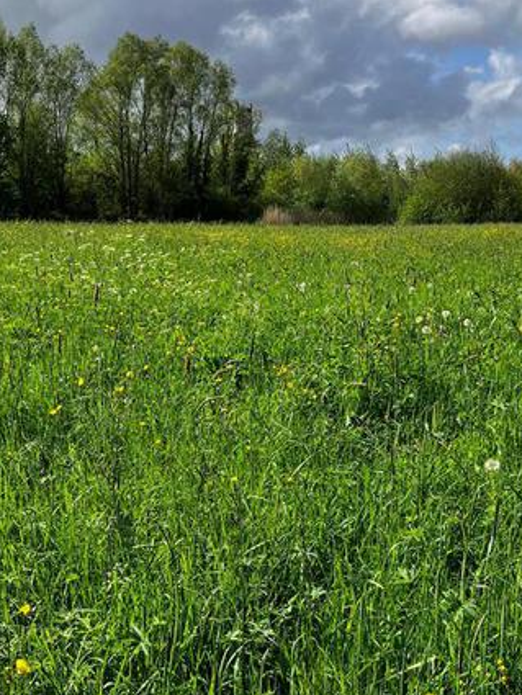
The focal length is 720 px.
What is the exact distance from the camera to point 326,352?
230 inches

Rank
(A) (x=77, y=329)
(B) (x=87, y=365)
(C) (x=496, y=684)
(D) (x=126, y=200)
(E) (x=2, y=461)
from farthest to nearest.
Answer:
(D) (x=126, y=200) → (A) (x=77, y=329) → (B) (x=87, y=365) → (E) (x=2, y=461) → (C) (x=496, y=684)

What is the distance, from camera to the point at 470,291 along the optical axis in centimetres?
900

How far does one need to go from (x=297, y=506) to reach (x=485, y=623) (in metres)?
0.96

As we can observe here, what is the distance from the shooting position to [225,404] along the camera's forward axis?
451cm

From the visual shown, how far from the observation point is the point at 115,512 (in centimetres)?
285

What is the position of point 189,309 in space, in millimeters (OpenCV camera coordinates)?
(-746, -385, 7434)

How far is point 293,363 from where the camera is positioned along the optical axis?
5.53 m

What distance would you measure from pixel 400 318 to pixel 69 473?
4.02 metres

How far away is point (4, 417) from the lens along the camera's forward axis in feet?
14.4

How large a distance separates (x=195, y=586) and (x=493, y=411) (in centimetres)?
271

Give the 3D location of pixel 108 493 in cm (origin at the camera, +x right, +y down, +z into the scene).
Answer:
(-70, 67, 324)

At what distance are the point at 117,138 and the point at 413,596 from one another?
192ft

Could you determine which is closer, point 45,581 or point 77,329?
point 45,581

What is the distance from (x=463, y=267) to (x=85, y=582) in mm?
11354

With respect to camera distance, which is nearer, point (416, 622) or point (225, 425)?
point (416, 622)

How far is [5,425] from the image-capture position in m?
4.24

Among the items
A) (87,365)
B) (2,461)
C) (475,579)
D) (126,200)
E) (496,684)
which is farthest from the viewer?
(126,200)

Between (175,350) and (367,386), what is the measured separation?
5.39ft

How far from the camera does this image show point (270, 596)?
8.82 feet

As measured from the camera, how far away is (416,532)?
292 cm

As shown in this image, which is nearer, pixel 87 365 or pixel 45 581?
pixel 45 581

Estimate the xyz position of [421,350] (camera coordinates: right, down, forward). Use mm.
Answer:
(1298, 32, 5937)
